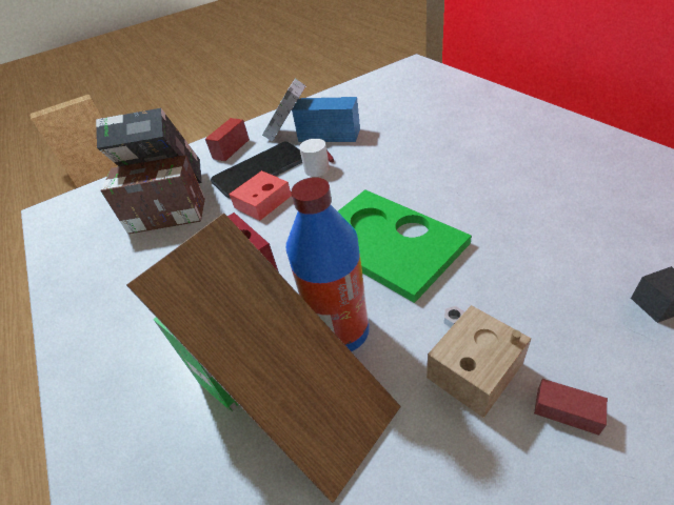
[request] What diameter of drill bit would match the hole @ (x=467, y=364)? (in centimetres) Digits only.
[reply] 1.4
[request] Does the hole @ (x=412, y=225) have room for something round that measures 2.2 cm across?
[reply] Yes
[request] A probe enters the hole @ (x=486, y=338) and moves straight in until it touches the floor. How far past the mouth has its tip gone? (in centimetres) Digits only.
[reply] 0.3
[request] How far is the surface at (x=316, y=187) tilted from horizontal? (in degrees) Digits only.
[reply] 0
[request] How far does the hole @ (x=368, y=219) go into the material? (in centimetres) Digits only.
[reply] 1.0
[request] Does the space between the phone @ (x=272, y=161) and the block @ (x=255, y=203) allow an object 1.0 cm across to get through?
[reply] No
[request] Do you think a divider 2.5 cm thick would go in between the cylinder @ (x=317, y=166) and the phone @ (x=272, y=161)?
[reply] No
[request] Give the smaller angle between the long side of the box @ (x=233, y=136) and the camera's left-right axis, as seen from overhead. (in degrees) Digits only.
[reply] 64
